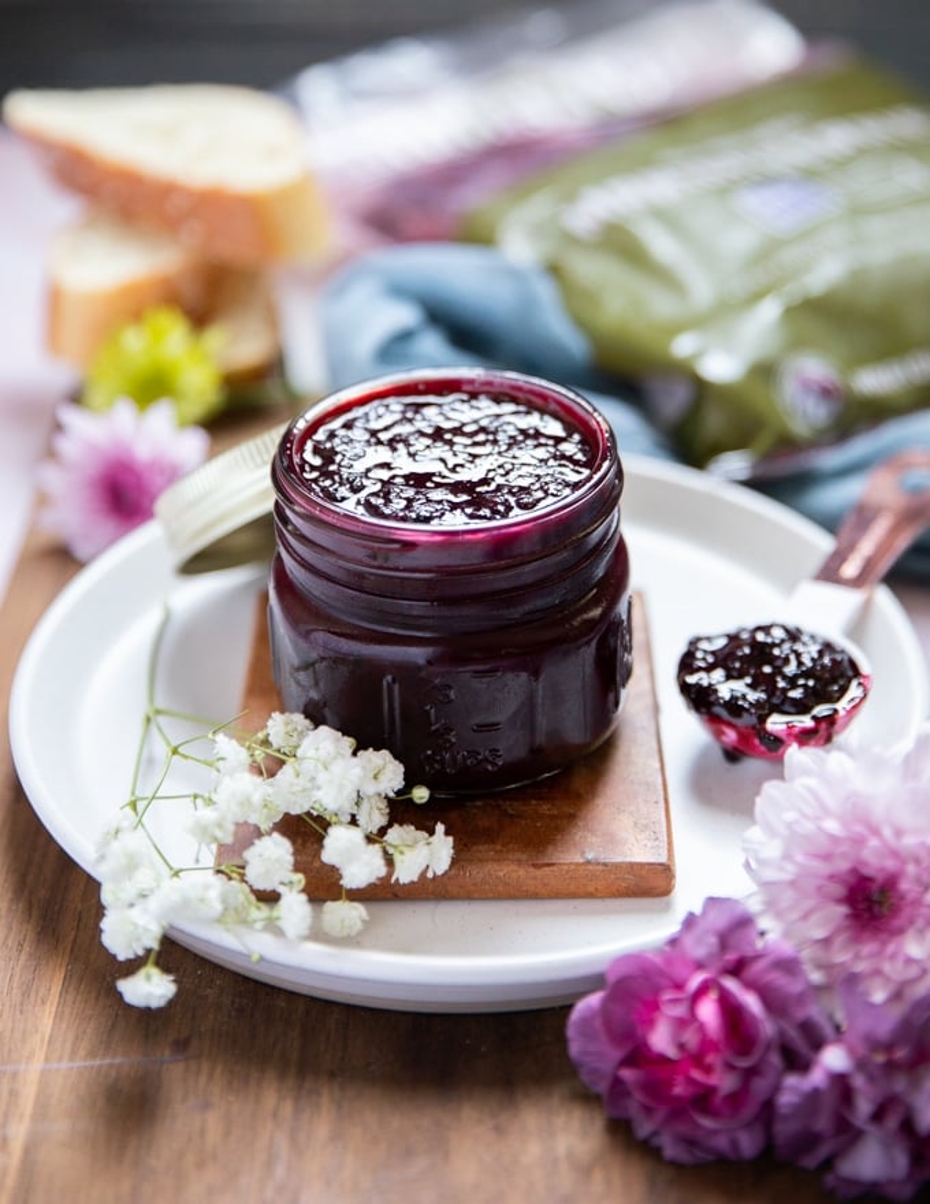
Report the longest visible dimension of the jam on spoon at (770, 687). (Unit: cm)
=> 4.3 centimeters
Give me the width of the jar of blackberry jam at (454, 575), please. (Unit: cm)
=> 7.7 centimeters
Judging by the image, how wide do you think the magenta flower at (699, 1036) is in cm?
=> 4.5 centimeters
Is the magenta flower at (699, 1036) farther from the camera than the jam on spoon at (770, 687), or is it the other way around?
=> The jam on spoon
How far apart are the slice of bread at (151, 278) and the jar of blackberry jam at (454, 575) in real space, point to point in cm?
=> 29.4 centimeters
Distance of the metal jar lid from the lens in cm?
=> 56.6 centimeters
